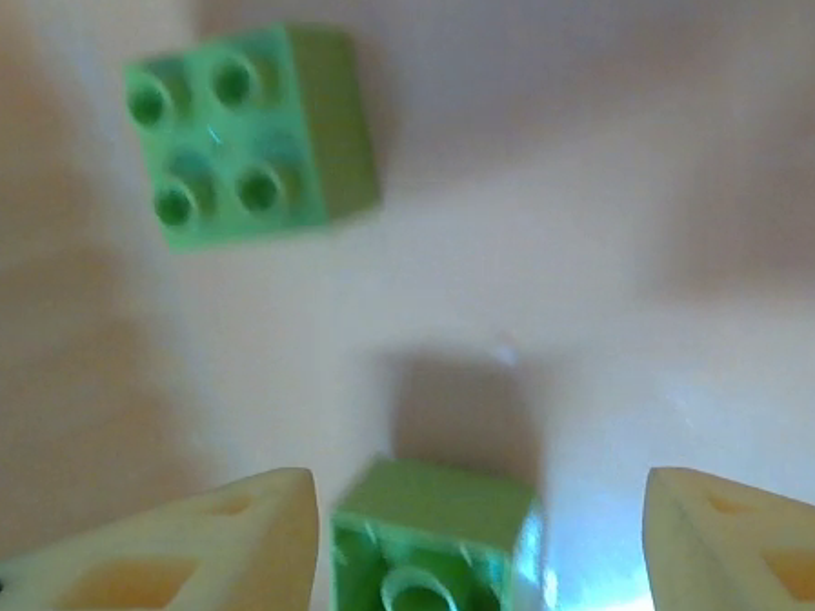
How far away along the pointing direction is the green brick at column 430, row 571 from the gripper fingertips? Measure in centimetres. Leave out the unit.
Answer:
0.8
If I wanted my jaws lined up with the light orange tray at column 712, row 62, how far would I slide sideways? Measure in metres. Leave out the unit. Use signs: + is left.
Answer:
-0.036
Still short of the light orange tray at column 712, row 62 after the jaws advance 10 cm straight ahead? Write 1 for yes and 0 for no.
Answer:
0
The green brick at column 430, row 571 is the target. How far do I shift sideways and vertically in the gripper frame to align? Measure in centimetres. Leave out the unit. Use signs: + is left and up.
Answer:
0.8, -2.4
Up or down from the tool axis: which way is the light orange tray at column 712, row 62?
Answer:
up
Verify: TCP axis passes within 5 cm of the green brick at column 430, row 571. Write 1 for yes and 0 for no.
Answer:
1
